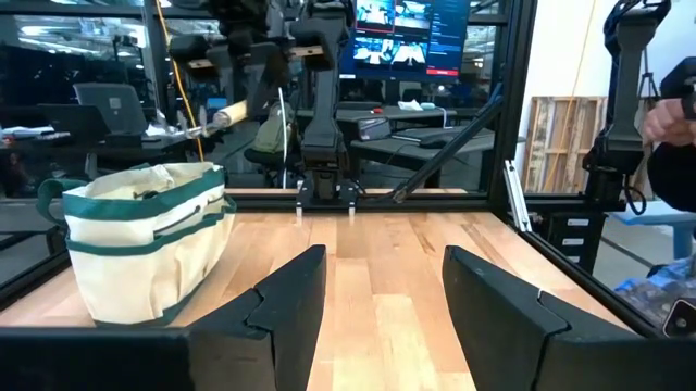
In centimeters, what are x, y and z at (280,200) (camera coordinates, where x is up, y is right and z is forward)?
(-0.3, -15.4, 76.2)

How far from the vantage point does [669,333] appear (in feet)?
1.164

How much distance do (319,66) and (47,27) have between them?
164.77 inches

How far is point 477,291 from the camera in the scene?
81mm

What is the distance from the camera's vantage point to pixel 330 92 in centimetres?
69.5

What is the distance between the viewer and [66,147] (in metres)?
1.851

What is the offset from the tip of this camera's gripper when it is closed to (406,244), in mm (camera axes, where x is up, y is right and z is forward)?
(-57, 81, 476)

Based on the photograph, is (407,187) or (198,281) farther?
(407,187)

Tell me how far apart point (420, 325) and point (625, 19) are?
69.4cm

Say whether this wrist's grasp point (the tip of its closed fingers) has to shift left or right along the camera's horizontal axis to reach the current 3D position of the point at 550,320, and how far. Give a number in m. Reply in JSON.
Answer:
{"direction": "right", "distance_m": 0.025}

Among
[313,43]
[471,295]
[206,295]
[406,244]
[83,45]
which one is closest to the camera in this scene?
[471,295]

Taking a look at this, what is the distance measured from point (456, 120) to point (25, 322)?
4.944 ft

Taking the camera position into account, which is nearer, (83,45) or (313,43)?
(313,43)

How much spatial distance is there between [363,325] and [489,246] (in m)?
0.300

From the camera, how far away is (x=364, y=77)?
1.306 m

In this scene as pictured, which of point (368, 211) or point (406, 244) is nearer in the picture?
point (406, 244)

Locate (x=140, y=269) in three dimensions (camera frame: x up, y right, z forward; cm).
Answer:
(-7.0, -20.7, 34.3)

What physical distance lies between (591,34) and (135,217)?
3.862 metres

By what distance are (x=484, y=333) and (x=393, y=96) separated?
1.485 meters

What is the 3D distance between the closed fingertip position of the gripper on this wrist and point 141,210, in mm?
311

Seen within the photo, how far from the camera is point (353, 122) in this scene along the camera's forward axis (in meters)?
1.210

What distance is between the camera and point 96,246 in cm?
33.1

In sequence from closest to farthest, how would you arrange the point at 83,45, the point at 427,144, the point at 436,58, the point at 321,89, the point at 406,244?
the point at 406,244, the point at 321,89, the point at 427,144, the point at 436,58, the point at 83,45

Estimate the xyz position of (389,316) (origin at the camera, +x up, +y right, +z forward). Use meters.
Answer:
(-0.135, 0.044, 0.402)

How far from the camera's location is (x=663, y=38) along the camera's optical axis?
296.8cm

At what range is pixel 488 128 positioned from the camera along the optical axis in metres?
0.766

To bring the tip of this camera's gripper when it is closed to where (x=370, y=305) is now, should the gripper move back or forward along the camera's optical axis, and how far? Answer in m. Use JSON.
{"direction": "forward", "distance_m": 0.313}
